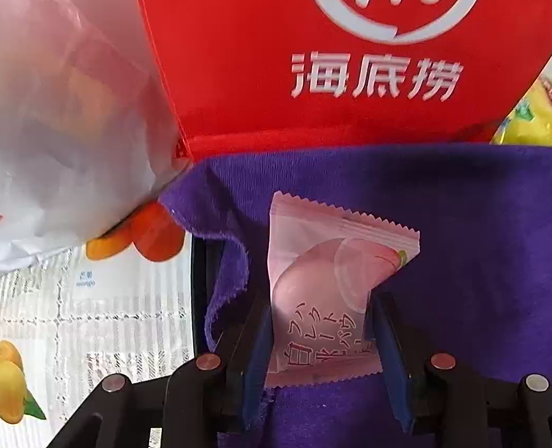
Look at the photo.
The point at (273, 62) or the point at (547, 192): which one is nearer the camera? Reply in plain English.
Between the point at (273, 62) and the point at (547, 192), the lens is nearest to the point at (273, 62).

From the camera, how far is the point at (480, 306)? Reply in plain English.
The point at (480, 306) is at a depth of 0.170 m.

What distance separates the point at (396, 288) from the point at (547, 180)? Reply in plain English.
The point at (396, 288) and the point at (547, 180) are 0.175 m apart.

Which one is more in the foreground, the point at (155, 253) or the point at (85, 18)? Reply in plain English.
Looking at the point at (155, 253) and the point at (85, 18), what sits nearer the lens is the point at (85, 18).

